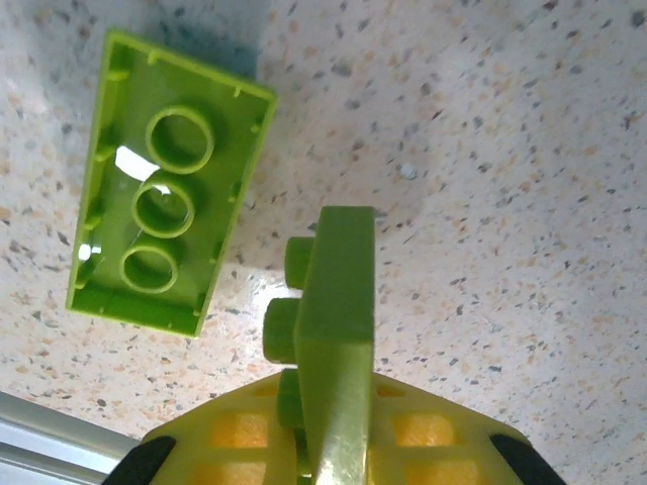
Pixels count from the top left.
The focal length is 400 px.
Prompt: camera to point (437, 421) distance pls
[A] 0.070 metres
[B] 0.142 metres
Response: [A] 0.070 metres

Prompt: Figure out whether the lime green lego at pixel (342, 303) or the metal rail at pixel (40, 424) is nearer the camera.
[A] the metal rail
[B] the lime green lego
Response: [B] the lime green lego

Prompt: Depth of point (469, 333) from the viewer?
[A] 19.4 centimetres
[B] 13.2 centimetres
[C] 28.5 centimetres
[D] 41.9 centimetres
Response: [B] 13.2 centimetres

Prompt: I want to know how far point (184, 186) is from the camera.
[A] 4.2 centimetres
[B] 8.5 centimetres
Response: [B] 8.5 centimetres

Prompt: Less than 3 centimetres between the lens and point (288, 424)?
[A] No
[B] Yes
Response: [A] No

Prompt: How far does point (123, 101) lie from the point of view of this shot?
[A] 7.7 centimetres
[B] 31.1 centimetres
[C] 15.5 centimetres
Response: [A] 7.7 centimetres

